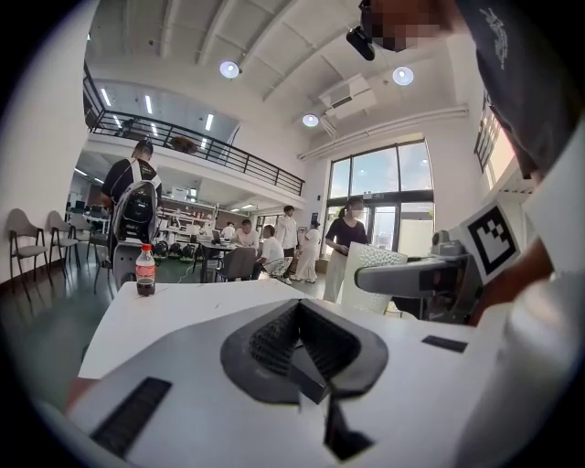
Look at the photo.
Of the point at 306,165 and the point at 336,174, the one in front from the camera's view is the point at 336,174.
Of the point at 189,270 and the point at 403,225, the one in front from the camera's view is the point at 189,270.
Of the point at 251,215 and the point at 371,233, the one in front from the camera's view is the point at 371,233.
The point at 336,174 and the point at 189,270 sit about 17 ft from each other.
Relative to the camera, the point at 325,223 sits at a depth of 16 ft.
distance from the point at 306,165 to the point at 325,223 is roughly 9 ft
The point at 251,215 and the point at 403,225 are 22 ft apart.
